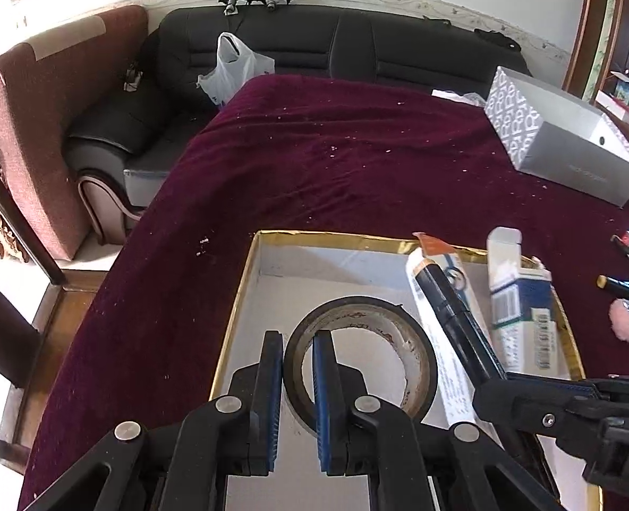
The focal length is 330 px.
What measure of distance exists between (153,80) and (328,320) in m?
1.507

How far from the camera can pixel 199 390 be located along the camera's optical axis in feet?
0.569

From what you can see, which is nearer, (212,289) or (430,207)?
(212,289)

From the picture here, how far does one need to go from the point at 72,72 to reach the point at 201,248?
1.162m

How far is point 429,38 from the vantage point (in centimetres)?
113.2

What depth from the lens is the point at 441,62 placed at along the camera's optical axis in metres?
1.177

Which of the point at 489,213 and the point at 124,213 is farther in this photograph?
the point at 124,213

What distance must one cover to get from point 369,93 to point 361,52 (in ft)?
2.772

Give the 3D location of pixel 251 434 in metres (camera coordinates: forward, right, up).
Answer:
(0.069, -0.015, -0.043)

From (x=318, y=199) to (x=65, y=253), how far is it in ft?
4.142

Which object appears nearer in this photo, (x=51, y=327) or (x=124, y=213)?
(x=51, y=327)

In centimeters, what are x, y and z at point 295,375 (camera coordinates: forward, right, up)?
(11.4, -0.7, -4.4)

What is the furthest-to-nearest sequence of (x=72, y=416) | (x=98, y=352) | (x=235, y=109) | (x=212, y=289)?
(x=235, y=109), (x=212, y=289), (x=98, y=352), (x=72, y=416)

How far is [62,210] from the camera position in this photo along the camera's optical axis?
0.979m

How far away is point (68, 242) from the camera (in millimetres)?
1057

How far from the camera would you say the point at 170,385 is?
0.172m

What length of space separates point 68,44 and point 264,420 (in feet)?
4.372

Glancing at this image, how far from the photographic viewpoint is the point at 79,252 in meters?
1.161

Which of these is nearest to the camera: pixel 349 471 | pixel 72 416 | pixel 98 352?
pixel 349 471

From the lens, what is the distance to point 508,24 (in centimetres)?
114.9

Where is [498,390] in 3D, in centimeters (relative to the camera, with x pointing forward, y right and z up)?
(10.9, 7.6, -5.4)

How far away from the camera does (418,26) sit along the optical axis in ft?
3.712

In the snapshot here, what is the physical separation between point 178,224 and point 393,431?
23.9 centimetres
